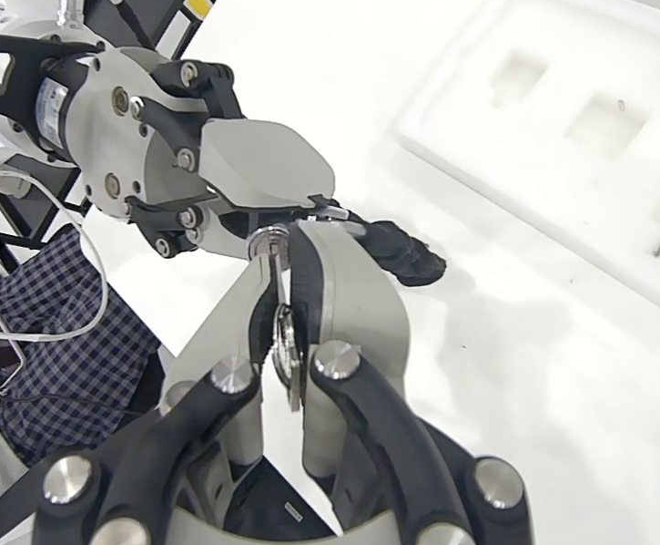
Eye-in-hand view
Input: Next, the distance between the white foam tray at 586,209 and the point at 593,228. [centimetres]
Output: 1.8 centimeters.
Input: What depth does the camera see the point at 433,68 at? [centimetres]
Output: 47.6 centimeters.
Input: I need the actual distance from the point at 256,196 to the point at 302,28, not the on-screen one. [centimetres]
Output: 50.4 centimeters.
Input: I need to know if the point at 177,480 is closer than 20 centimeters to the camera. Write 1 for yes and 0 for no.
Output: 1
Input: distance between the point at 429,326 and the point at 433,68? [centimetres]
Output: 28.3 centimeters.
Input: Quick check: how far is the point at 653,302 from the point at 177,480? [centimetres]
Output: 43.1 centimeters.
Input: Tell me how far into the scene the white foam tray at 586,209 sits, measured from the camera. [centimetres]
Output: 38.2 centimeters.
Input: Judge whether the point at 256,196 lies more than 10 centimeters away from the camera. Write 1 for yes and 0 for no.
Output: 1
